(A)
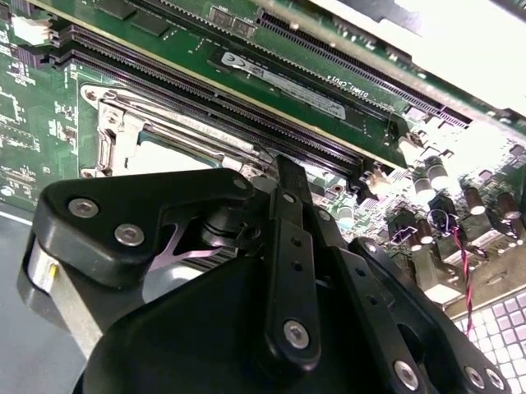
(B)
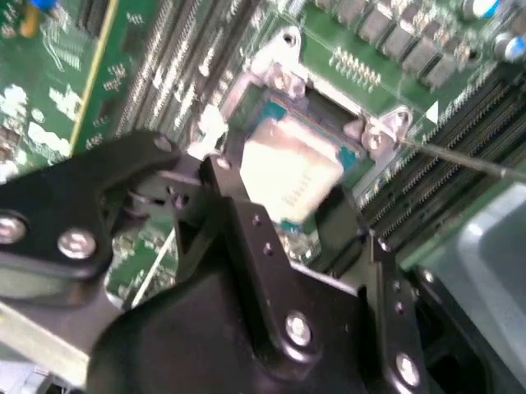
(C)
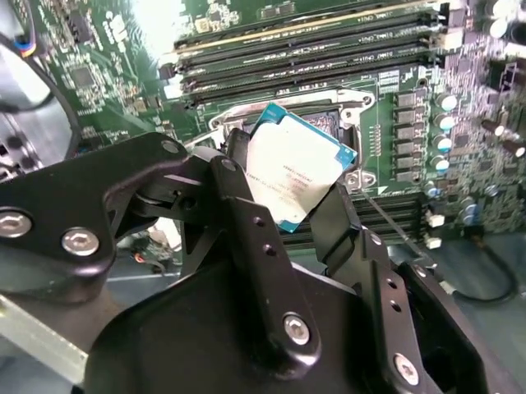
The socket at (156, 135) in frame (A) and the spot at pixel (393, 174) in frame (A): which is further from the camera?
socket at (156, 135) in frame (A)

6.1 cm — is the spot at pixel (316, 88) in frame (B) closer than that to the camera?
Nope.

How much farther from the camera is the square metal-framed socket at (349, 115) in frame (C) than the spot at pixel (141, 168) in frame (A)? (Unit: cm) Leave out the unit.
2.6

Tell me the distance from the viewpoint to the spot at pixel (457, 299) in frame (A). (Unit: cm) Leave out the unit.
17.2

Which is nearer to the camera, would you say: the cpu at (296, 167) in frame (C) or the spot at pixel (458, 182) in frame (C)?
cpu at (296, 167) in frame (C)

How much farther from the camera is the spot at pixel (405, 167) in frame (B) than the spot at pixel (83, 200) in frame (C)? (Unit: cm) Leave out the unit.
7.4

